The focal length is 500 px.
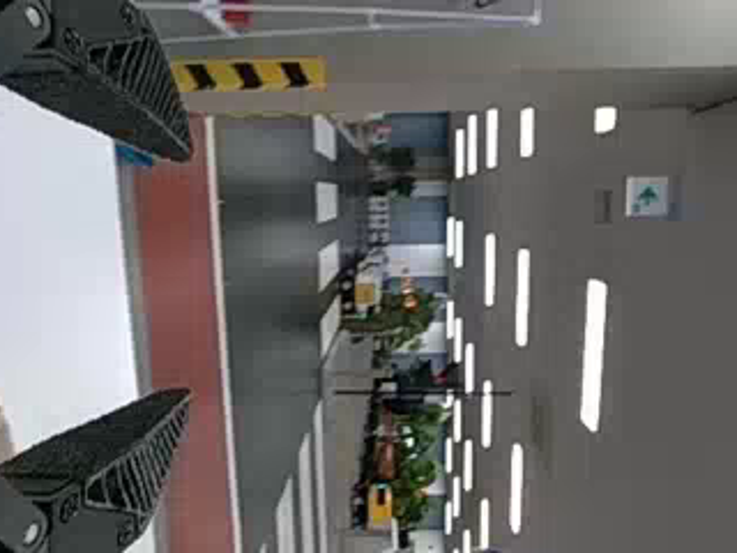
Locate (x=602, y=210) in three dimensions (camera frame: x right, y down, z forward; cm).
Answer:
(182.6, -51.3, 382.9)

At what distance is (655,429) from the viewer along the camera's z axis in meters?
3.122

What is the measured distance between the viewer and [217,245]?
126.16 inches

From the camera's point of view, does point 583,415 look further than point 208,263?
Yes

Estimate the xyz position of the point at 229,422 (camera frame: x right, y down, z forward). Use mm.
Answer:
(-939, 989, 3397)

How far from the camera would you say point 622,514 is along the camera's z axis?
3585mm

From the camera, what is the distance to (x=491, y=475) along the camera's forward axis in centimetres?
830.9

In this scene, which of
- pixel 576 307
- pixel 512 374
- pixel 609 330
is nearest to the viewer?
pixel 609 330

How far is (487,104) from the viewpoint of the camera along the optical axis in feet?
8.283

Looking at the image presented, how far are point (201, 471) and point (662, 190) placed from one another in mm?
3152

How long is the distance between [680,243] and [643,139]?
32.43 inches

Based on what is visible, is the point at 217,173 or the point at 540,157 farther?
the point at 540,157

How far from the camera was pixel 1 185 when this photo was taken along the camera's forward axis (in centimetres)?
37.8

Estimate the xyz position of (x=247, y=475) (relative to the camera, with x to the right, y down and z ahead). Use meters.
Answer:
(-0.896, 1.482, 3.730)

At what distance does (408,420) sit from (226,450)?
1004.4 cm

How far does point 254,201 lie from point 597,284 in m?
2.821

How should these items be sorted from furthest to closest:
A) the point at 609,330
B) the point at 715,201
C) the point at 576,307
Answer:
the point at 576,307 → the point at 609,330 → the point at 715,201

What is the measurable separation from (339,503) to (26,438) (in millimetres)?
8210

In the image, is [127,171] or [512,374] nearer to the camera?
[127,171]

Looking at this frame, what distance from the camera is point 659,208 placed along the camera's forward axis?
9.276 ft

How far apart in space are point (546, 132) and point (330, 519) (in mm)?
5859

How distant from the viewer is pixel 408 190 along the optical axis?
41.754ft

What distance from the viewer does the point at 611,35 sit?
1.842 meters
